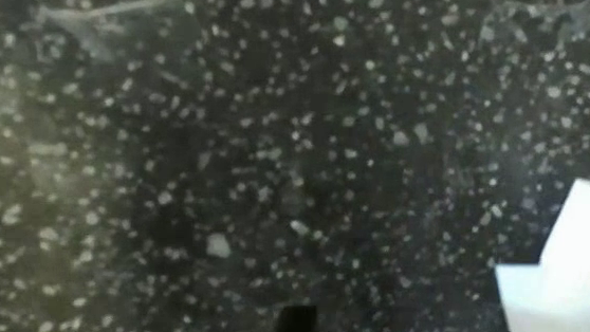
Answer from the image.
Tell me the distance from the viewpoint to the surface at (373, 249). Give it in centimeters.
15.8 centimeters.
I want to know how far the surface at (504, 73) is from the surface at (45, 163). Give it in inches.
3.4 inches.
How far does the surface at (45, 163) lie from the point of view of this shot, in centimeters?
14.6 centimeters.
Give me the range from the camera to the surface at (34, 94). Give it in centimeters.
14.2 centimeters.
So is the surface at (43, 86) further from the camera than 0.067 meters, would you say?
Yep.
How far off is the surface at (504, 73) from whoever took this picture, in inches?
5.9 inches.
